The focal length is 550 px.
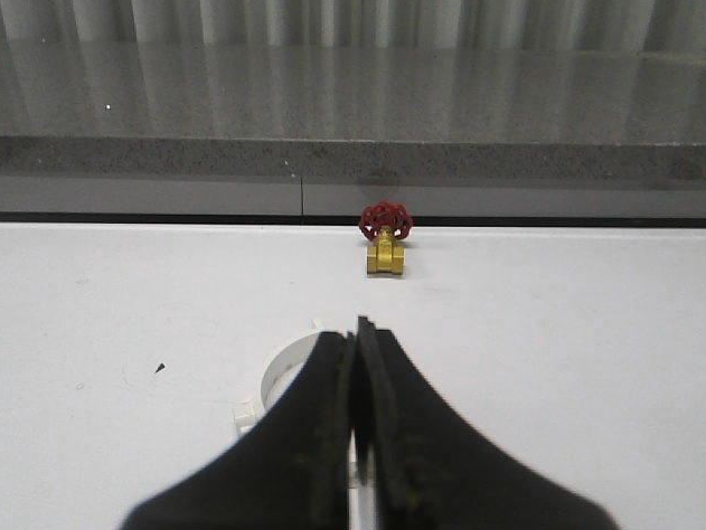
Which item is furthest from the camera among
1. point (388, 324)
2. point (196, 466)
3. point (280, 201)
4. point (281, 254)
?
point (280, 201)

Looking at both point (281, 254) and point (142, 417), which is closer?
point (142, 417)

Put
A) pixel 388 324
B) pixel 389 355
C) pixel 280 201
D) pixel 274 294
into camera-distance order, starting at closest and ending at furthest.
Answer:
1. pixel 389 355
2. pixel 388 324
3. pixel 274 294
4. pixel 280 201

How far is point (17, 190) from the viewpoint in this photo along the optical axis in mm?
585

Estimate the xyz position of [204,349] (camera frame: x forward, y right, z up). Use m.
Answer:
(0.415, -0.111, -0.063)

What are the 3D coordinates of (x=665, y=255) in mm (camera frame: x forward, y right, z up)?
(538, 304, 10)

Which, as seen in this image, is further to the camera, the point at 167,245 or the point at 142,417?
the point at 167,245

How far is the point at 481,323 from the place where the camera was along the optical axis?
444mm

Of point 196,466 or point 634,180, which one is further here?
point 634,180

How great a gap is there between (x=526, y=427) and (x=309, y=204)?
334 mm

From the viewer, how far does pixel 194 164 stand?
55.5 cm

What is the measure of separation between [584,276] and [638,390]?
0.15 meters

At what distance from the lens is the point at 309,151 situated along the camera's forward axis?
1.793 feet

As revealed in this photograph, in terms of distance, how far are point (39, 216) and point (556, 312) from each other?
536 mm

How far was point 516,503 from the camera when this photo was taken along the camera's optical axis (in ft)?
0.20

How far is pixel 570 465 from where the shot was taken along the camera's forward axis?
1.066 ft

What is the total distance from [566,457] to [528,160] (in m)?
0.31

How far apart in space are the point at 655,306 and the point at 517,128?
0.743 ft

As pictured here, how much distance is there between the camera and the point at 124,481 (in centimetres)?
31.5

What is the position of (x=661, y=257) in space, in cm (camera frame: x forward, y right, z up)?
(53.4, 29.8, 0.7)

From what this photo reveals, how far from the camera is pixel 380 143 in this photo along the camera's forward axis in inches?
21.20

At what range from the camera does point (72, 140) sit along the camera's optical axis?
544mm

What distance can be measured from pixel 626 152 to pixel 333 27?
2.145ft
